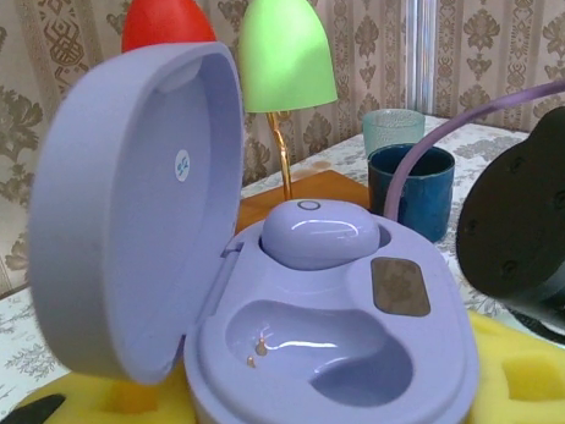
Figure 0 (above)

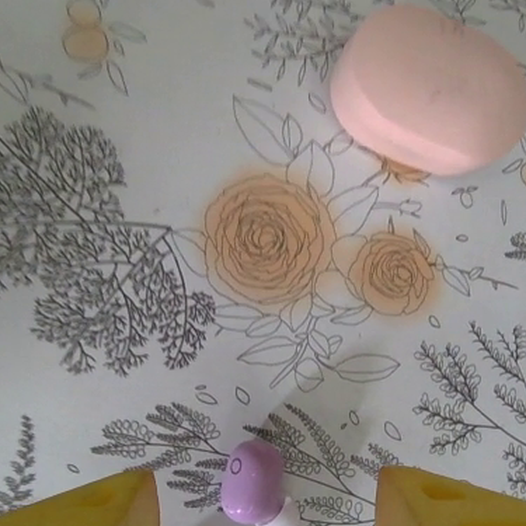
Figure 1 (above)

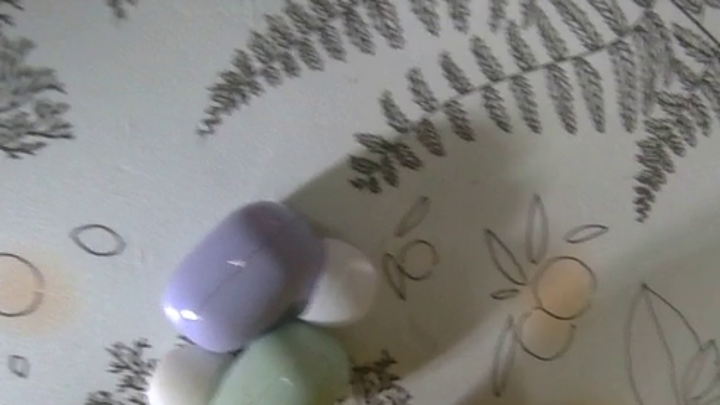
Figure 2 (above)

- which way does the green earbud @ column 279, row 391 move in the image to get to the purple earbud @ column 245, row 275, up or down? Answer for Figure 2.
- Up
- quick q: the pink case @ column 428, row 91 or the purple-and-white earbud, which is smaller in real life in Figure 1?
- The purple-and-white earbud
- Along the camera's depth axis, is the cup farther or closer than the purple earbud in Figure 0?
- Farther
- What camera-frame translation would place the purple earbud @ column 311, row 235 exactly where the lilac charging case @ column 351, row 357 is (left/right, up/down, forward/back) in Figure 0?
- Right: 0.006 meters, down: 0.014 meters, back: 0.016 meters
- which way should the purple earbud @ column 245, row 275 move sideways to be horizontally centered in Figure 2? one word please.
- Right
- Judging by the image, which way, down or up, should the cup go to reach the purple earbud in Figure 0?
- Down
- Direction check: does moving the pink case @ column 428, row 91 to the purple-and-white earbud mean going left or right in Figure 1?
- Left
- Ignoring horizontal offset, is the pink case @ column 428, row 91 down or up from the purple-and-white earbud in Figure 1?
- Up
